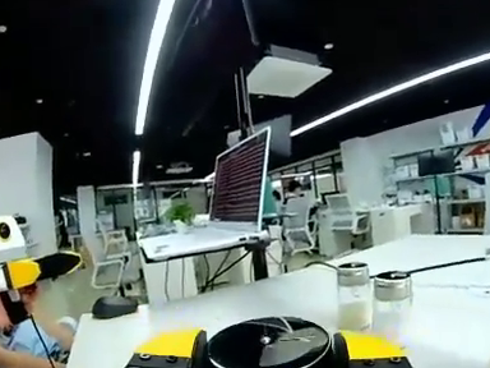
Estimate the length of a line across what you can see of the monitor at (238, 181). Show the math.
Real size ≈ 22.9 cm
Edge pixels: (234, 222), (244, 140)
Apparent size = √((244 − 234)² + (222 − 140)²) = 83 px
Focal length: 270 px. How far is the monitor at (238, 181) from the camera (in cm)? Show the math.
Depth = focal length × real size ÷ apparent size = 270 × 22.9 ÷ 83 = 74.5 cm
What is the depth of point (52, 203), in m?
3.990
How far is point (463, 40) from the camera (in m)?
2.425
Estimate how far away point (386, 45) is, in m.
2.880
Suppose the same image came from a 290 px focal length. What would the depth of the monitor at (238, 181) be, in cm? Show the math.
Depth = focal length × real size ÷ apparent size = 290 × 22.9 ÷ 83 = 80.0 cm
